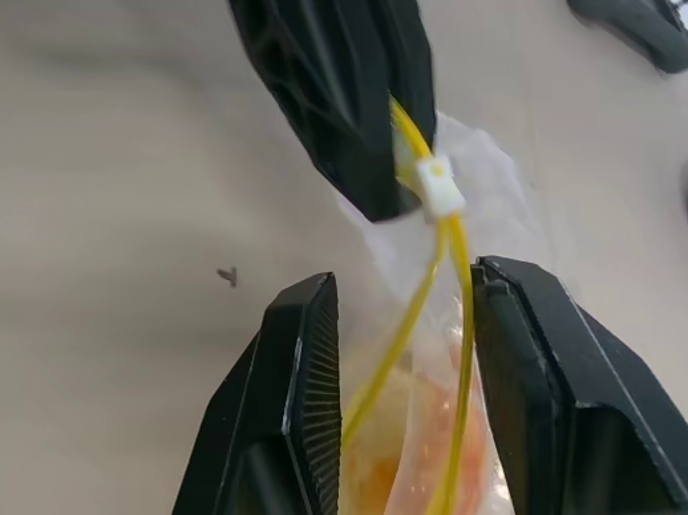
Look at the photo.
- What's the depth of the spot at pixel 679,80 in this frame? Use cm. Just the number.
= 57.1
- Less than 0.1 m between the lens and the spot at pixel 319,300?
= Yes
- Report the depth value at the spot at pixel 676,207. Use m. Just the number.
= 0.456
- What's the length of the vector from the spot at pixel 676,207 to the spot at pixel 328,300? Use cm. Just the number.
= 47.5
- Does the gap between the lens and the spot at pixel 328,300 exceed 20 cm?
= No
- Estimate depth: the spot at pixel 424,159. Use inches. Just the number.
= 4.1
